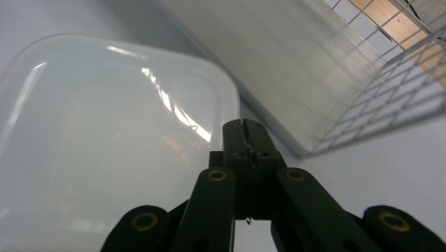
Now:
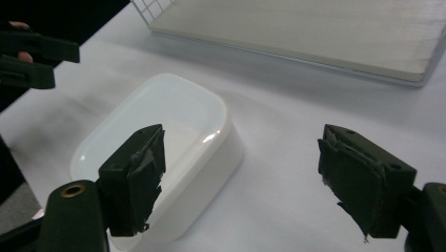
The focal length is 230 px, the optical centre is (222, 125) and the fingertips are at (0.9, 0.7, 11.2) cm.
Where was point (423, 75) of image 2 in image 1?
[309, 153]
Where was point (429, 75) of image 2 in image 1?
[314, 155]
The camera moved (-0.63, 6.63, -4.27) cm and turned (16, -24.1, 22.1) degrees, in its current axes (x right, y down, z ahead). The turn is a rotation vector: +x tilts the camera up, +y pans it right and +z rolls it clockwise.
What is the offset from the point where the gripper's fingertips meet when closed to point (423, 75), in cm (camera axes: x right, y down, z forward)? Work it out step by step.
In image 1: (309, 153)
Lens distortion: small
Corrected for the turn = (309, 153) rotated by (-16, 24.1, -22.1) degrees = (483, 168)
Disparity in y = 168 − 75 = 93 px
Pixels from centre = 168 − 125 = 43 px
Depth = (focal length × move down − pixels from centre × move ahead) ÷ disparity = (230 × 6.63 − 43 × (-4.27)) ÷ 93 = (1524.9 − (-183.61)) ÷ 93 = 1708.51 ÷ 93 = 18.4 cm
Right of the camera ≈ 16.3 cm
Down from the camera ≈ -4.1 cm
Offset = (right, down, depth) − fingertips = (16.3, -4.1, 18.4) − (0.9, 0.7, 11.2) = (15.4, -4.8, 7.2) cm
Would closing now pinch that exact spot? no
